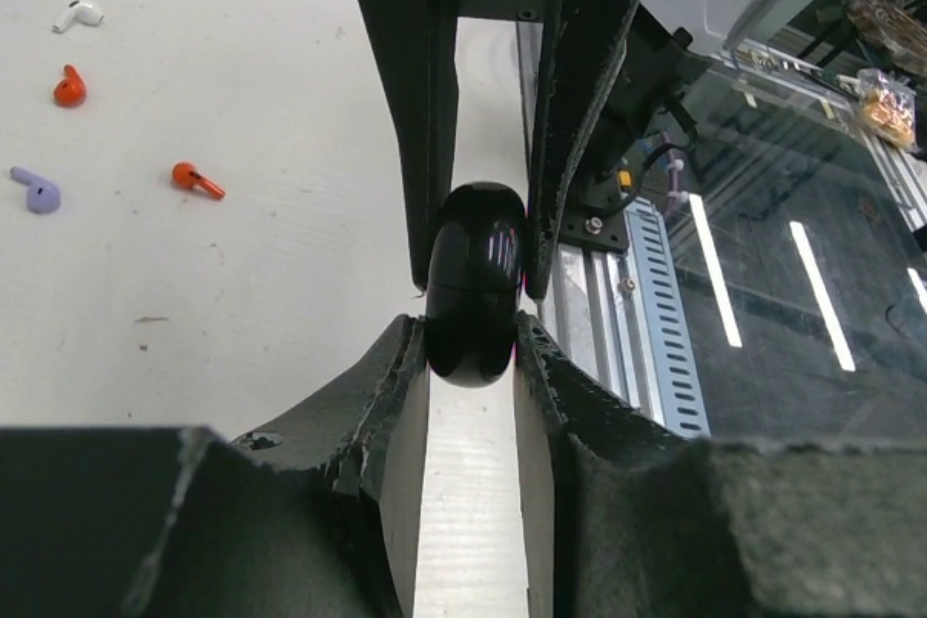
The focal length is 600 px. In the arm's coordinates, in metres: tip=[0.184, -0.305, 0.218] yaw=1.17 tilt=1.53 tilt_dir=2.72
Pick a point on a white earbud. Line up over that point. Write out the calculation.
White earbud: pixel (82, 11)
Going straight down, the gripper lands at: (470, 328)
Offset right in the image ≈ -0.218 m
Offset up in the image ≈ 0.296 m
Image right, in the arm's axes = (cos(yaw), sin(yaw)) = (cos(1.17), sin(1.17)) = (0.390, 0.921)
Image up, in the arm's axes = (-sin(yaw), cos(yaw)) = (-0.921, 0.390)
Move = offset right × image right + offset up × image up = -0.218 × (0.390, 0.921) + 0.296 × (-0.921, 0.390) = (-0.358, -0.085) m
Goal = tip + move = (0.184, -0.305) + (-0.358, -0.085) = (-0.174, -0.390) m
Length of the move = √((-0.358)² + (-0.085)²) = 0.368 m
Lined up before the move (within 0.02 m)? 0.368 ≥ 0.02, so no
